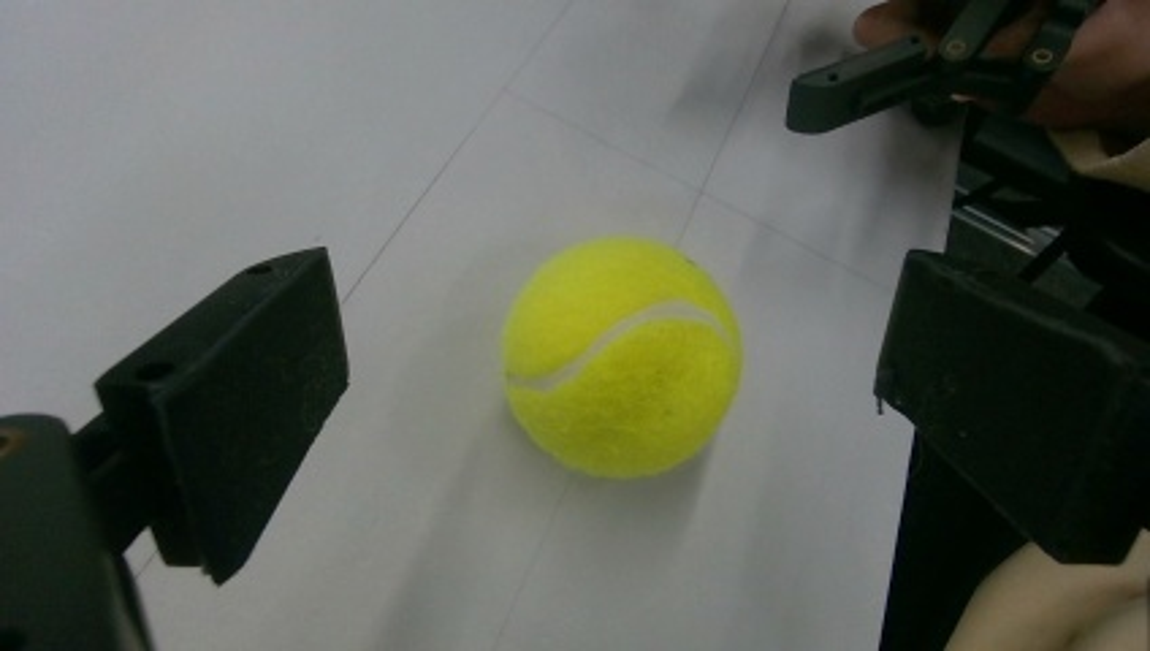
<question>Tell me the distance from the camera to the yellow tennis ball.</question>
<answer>About 0.138 m</answer>
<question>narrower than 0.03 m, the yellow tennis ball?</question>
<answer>No</answer>
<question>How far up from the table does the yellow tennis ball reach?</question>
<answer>About 0.065 m</answer>
